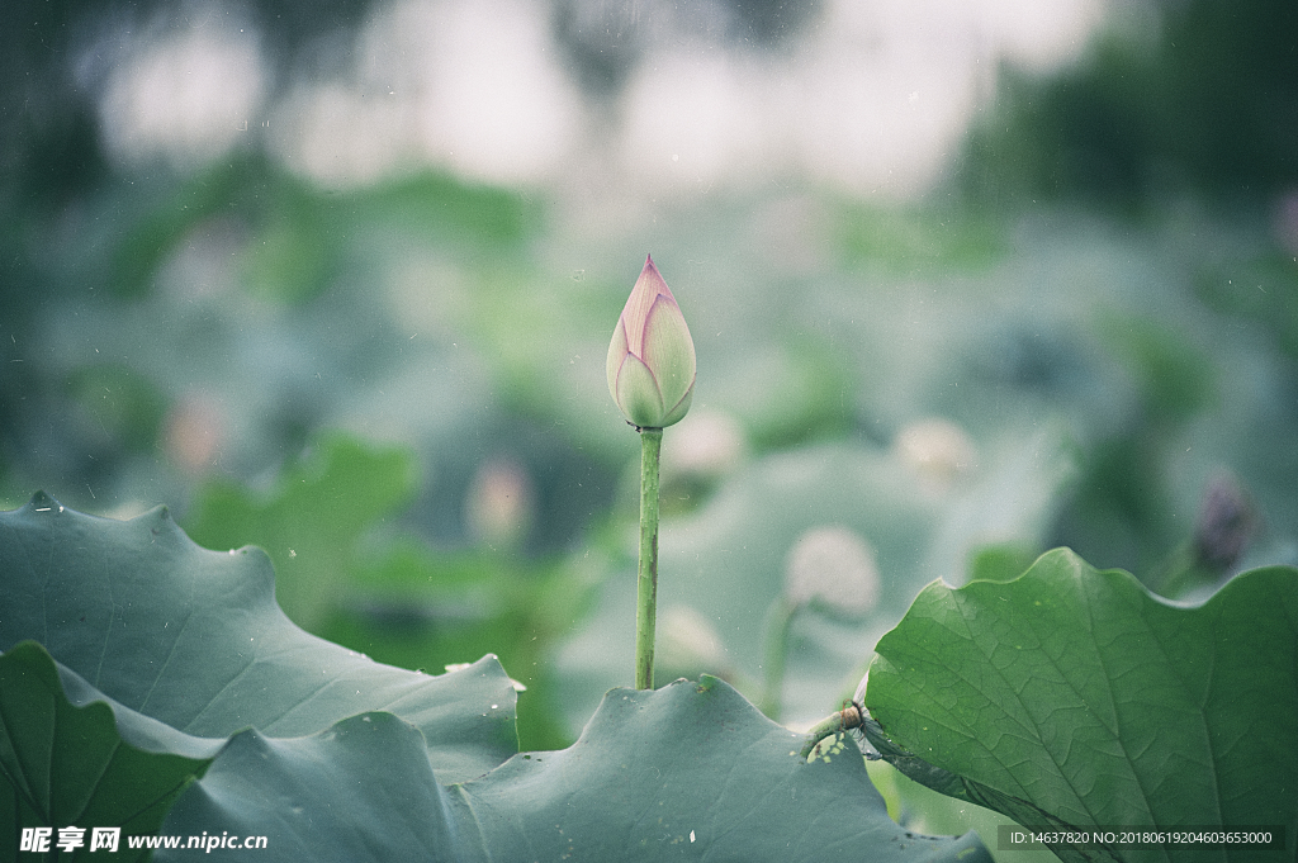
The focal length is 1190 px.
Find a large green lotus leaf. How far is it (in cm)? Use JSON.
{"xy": [565, 795], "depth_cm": 57.2}
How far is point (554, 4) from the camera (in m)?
1.317
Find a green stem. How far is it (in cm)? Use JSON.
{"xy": [647, 558], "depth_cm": 62.3}
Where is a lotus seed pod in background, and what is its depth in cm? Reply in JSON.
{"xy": [832, 572], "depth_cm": 117.3}
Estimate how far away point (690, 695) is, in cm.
59.1
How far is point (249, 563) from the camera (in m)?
0.682
